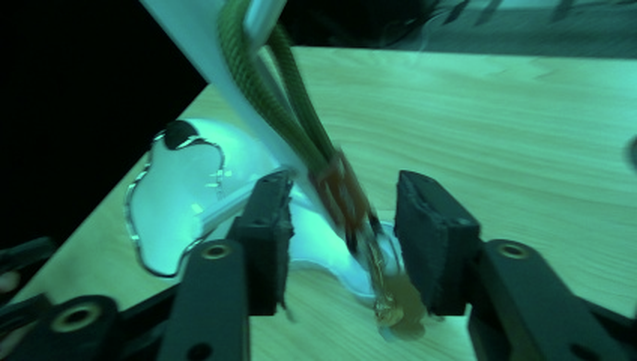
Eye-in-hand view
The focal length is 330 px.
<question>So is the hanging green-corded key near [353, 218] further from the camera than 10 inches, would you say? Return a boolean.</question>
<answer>false</answer>
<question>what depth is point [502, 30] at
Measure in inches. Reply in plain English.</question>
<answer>Looking through the camera, point [502, 30] is about 49.7 inches away.</answer>
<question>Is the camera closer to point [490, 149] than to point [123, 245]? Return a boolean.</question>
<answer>true</answer>
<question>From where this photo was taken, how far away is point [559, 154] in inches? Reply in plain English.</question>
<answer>Seen from the camera, point [559, 154] lies at a depth of 9.2 inches.</answer>
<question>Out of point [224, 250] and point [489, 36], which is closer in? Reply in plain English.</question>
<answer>Of point [224, 250] and point [489, 36], the shallower in depth is point [224, 250].</answer>
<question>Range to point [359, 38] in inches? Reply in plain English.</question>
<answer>The distance between the lens and point [359, 38] is 59.8 inches.</answer>
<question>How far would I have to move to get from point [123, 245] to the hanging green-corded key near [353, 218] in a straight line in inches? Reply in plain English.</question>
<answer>In the real scene, point [123, 245] and the hanging green-corded key near [353, 218] are separated by 14.3 inches, point to point.</answer>
